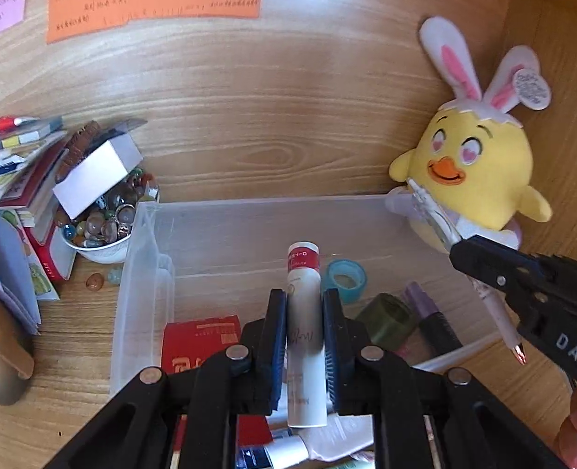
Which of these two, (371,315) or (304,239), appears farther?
(304,239)

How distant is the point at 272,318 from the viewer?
0.326ft

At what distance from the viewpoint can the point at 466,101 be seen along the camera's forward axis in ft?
0.802

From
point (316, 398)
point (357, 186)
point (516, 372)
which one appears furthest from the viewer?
point (357, 186)

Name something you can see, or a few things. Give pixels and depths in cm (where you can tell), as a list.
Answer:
- red box (201, 344): 16.2 cm
- clear bin (144, 279)
- green tape roll (387, 318): 19.2 cm
- desk (74, 391)
- white box (96, 176): 19.0 cm
- tube (304, 335): 10.7 cm

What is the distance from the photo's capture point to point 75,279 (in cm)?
22.8

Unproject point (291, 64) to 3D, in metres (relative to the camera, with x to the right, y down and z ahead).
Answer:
(0.001, -0.165, 0.242)

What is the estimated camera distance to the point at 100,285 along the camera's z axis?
227 millimetres

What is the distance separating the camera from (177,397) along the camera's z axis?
68 millimetres

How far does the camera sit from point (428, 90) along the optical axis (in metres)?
0.289

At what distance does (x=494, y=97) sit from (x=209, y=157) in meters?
0.327

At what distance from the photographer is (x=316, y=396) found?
3.75 inches

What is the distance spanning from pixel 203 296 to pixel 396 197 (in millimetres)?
199

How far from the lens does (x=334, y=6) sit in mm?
205

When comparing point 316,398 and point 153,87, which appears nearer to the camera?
point 316,398

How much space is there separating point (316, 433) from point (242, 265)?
0.536ft

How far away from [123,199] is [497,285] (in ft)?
0.942

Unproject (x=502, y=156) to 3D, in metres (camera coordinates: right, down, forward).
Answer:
(0.206, -0.075, 0.211)
